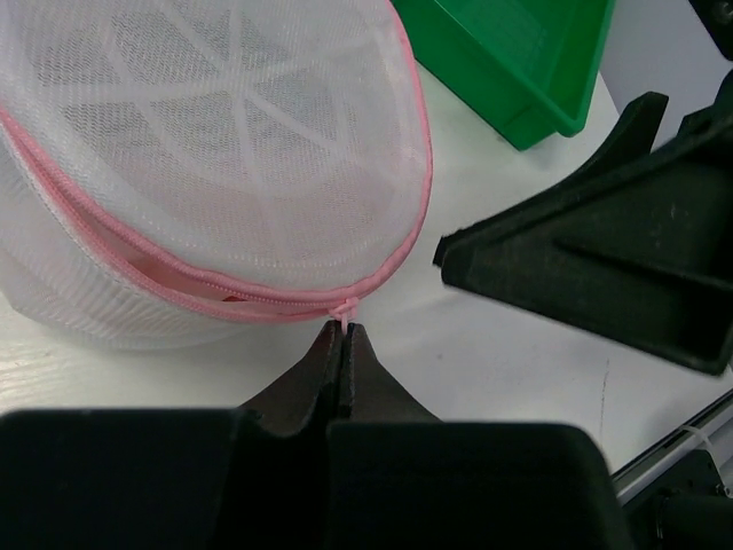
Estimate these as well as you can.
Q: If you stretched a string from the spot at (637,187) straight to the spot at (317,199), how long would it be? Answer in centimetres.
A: 10.0 centimeters
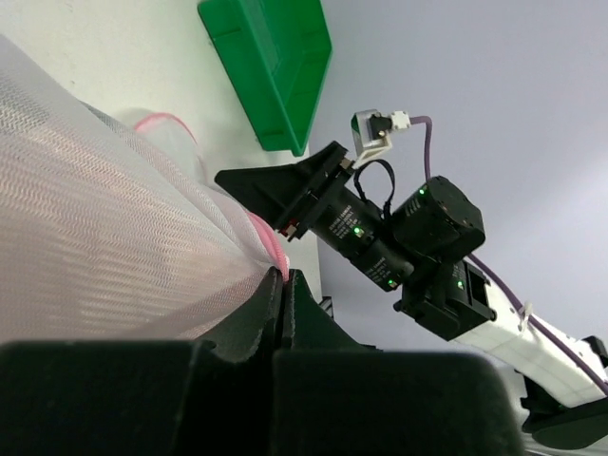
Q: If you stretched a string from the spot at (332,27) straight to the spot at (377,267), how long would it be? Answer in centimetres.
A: 64.8 centimeters
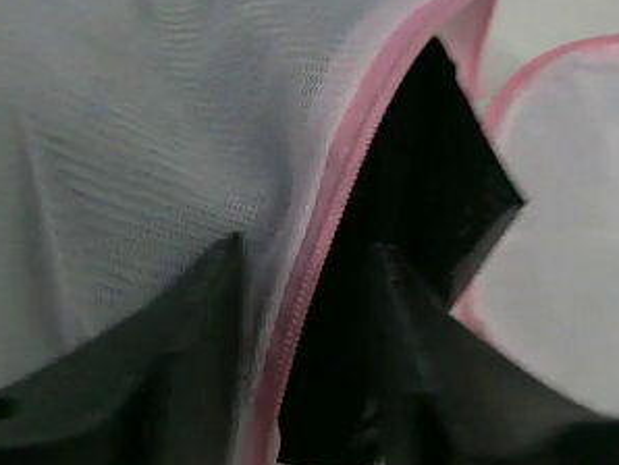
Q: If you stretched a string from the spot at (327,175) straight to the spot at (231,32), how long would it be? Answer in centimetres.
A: 4.7 centimeters
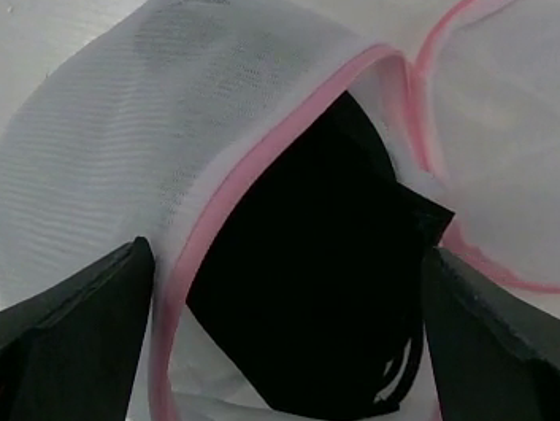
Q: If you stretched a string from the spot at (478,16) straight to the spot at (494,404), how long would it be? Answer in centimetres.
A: 24.0 centimeters
